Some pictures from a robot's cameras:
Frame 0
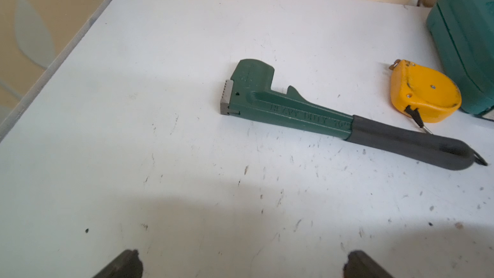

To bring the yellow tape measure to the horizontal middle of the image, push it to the left.
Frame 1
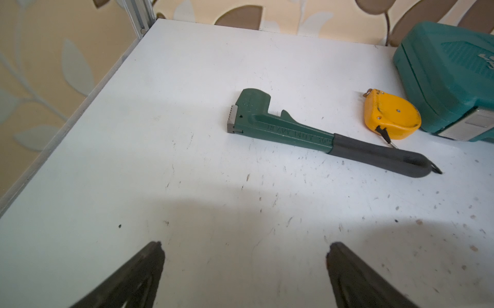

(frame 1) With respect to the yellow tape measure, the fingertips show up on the left side of the frame.
